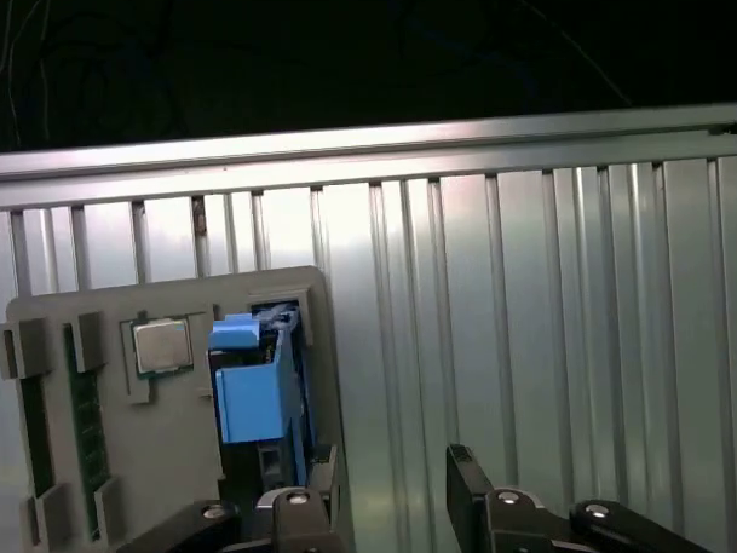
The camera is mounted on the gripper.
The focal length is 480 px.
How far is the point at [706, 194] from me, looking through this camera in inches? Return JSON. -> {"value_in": 13.2}
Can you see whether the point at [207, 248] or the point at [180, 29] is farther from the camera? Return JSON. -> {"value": "point at [180, 29]"}
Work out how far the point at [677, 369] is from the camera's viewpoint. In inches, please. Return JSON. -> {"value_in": 13.3}
